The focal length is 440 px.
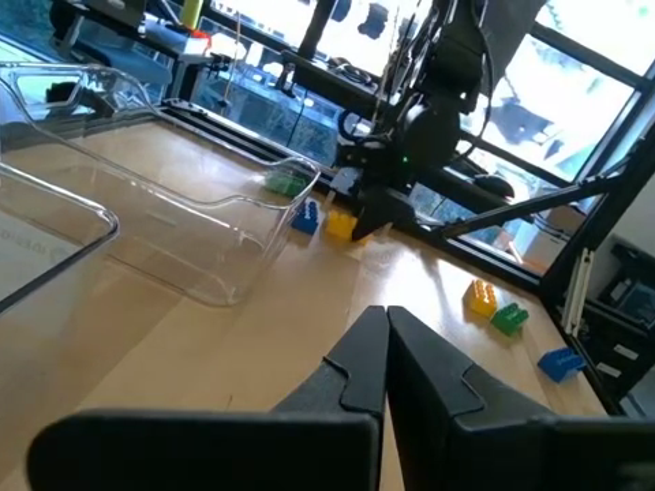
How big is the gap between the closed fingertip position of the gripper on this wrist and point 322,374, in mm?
42

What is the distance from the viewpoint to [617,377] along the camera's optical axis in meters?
0.779

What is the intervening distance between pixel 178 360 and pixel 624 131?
3740 millimetres

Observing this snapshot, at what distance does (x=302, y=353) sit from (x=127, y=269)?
0.553 feet

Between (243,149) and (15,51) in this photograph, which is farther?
(15,51)

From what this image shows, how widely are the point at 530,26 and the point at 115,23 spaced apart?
5.243 feet

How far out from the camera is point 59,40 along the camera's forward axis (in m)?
2.664

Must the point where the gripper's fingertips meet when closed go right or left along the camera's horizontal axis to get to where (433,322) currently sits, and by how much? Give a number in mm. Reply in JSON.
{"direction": "right", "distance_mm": 112}

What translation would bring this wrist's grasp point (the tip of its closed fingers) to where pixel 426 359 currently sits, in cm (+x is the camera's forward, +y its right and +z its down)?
(-3.5, 0.2, -0.1)

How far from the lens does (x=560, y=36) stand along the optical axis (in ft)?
9.961

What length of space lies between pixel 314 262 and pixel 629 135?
3.438 metres

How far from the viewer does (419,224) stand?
0.748 m

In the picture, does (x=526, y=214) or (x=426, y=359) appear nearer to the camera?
(x=426, y=359)

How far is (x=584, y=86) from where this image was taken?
3.140 meters

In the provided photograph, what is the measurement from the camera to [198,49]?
6.645ft

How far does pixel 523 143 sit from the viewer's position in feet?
10.985

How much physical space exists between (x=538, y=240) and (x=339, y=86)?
2538 millimetres

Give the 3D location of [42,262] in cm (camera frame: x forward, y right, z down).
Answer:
(25.0, -15.8, 1.0)

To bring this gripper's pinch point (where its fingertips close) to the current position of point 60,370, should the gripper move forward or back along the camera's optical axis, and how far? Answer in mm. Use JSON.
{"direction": "forward", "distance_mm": 164}

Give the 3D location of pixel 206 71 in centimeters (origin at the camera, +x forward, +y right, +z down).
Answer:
(219.1, -59.0, -85.4)

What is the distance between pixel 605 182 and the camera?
676 millimetres

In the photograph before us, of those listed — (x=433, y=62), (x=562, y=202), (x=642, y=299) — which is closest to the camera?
(x=433, y=62)

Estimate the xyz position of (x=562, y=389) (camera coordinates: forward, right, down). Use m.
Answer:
(0.521, 0.287, 0.175)

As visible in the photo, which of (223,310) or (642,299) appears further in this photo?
(642,299)

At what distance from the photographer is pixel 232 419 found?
35 millimetres

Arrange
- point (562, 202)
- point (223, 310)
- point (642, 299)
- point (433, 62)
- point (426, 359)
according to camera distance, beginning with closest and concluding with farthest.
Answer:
point (426, 359), point (223, 310), point (433, 62), point (562, 202), point (642, 299)

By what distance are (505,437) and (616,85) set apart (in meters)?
3.880
